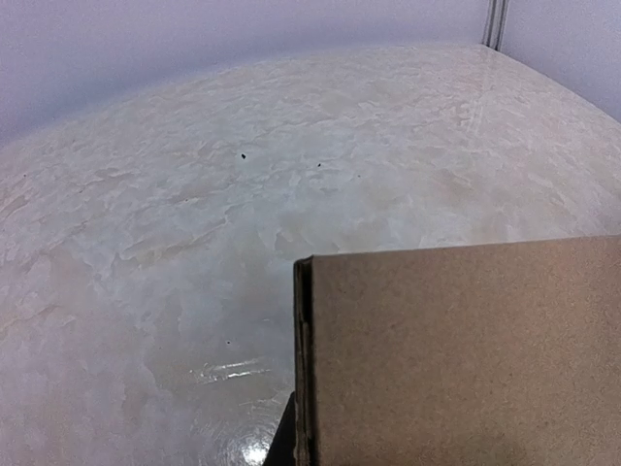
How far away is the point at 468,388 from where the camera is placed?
46 millimetres

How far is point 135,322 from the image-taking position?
169mm

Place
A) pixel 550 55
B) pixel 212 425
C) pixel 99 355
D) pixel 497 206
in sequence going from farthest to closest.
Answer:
pixel 550 55 > pixel 497 206 > pixel 99 355 > pixel 212 425

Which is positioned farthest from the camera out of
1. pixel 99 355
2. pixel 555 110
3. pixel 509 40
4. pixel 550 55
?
pixel 509 40

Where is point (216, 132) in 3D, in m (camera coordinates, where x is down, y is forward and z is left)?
(-0.095, 0.307, 0.090)

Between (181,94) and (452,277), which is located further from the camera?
(181,94)

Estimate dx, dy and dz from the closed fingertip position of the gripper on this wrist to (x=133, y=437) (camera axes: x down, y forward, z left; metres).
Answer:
(0.044, 0.030, 0.084)

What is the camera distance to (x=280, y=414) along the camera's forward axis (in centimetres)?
13.6

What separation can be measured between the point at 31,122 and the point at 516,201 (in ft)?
2.056

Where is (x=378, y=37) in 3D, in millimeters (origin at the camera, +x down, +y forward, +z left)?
(-346, 530, -119)

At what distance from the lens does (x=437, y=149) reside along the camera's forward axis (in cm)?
27.6

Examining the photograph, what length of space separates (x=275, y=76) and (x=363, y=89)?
0.118m

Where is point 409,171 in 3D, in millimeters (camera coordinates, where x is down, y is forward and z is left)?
(-48, 254, -76)

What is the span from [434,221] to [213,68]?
16.39 inches

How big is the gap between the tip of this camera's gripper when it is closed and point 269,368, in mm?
63

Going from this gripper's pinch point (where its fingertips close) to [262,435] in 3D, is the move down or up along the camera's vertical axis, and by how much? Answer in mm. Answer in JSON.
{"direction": "down", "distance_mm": 36}

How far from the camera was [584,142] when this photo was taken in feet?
0.983

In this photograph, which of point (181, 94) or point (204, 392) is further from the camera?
point (181, 94)

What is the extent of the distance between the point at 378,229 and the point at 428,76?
30.4 cm

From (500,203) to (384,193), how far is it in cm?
8.9

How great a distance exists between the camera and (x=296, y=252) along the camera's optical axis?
0.658ft

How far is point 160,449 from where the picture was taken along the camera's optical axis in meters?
0.122

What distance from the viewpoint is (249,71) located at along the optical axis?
0.425 metres

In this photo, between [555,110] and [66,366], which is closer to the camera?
[66,366]

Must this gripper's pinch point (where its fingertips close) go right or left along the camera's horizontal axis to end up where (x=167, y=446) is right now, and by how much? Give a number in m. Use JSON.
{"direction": "left", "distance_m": 0.066}

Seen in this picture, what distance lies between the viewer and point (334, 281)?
6.4 cm

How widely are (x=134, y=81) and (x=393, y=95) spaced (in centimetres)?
36.9
